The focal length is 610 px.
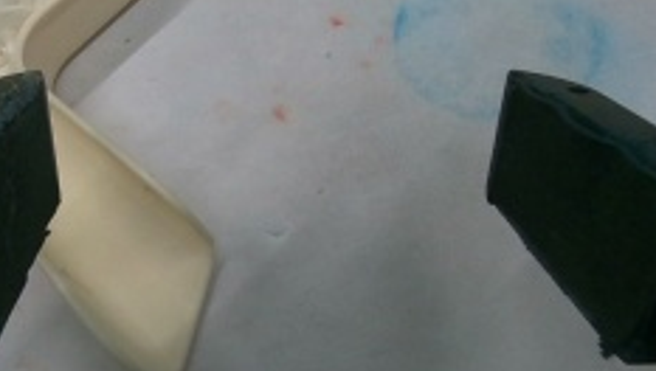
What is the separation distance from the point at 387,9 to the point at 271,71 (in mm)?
33

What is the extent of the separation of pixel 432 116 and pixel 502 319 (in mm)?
45

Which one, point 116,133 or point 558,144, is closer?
point 558,144

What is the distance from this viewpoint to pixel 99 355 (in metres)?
0.12

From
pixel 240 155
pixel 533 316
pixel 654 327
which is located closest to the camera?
pixel 654 327

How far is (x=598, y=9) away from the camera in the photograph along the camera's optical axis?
146 millimetres

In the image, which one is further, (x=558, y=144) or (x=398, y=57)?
(x=398, y=57)

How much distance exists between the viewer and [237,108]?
146 mm

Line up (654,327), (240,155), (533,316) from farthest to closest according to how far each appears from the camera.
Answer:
(240,155), (533,316), (654,327)

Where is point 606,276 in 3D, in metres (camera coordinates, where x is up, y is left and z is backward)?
(-0.012, -0.035, -0.085)

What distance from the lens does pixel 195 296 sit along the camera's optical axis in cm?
12.7

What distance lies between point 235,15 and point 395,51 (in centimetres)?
4.4

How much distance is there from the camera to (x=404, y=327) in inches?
4.73

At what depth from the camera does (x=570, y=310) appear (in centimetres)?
11.9

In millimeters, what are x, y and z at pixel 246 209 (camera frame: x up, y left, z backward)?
(-5, 18, -134)

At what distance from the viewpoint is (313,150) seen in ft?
0.46

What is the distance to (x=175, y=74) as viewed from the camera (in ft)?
0.50

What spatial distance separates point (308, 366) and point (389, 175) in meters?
0.04

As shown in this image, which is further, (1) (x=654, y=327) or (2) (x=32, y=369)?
(2) (x=32, y=369)

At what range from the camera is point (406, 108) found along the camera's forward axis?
14.1cm

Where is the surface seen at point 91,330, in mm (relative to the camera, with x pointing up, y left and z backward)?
(-31, 50, -126)

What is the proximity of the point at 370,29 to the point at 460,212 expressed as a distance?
0.05 m

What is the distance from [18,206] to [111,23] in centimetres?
9.2
